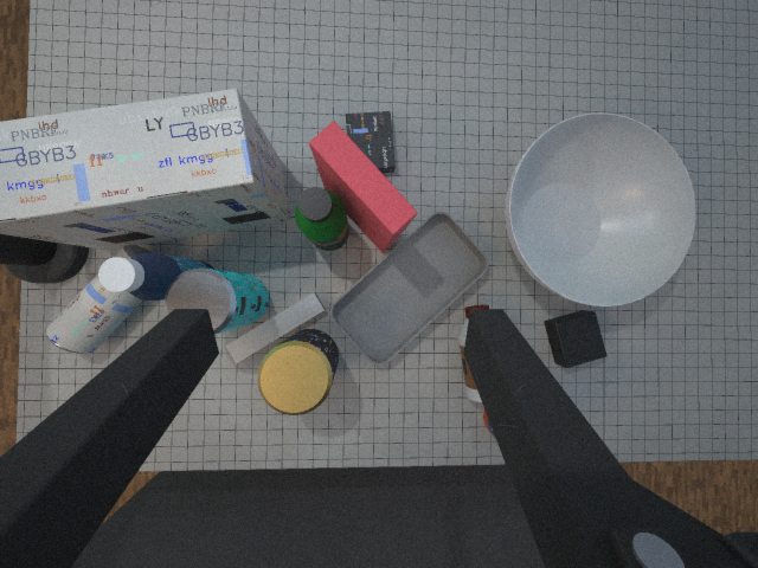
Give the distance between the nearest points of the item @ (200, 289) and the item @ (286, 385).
~0.045 meters.
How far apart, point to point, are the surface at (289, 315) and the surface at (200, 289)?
~0.126 meters.
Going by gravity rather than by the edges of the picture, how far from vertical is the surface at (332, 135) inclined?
~90°.
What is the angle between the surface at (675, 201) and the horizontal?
~71°.
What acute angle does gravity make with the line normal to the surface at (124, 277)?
~0°.
